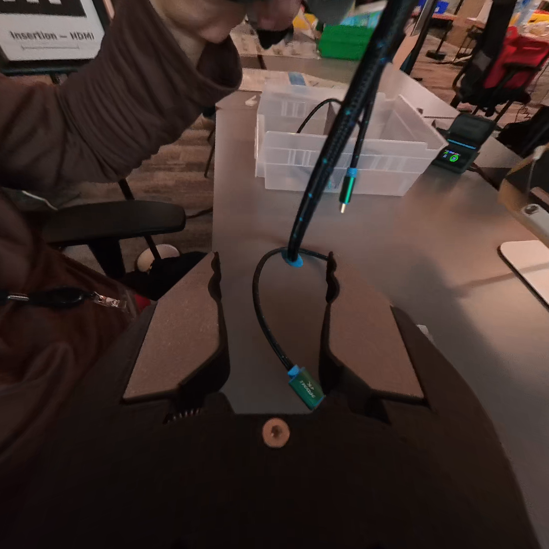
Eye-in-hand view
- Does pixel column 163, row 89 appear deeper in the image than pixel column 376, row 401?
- yep
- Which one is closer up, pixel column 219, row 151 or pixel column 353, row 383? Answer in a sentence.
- Pretty sure it's pixel column 353, row 383.
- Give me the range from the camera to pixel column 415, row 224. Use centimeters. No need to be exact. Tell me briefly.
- Roughly 40cm from the viewpoint.
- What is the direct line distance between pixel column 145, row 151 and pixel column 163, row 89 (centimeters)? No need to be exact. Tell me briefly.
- Around 10cm.
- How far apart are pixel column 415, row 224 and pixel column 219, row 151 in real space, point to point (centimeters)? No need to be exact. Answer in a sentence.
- The distance is about 41cm.
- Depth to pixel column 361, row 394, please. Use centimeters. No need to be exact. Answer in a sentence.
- It's about 6cm away.
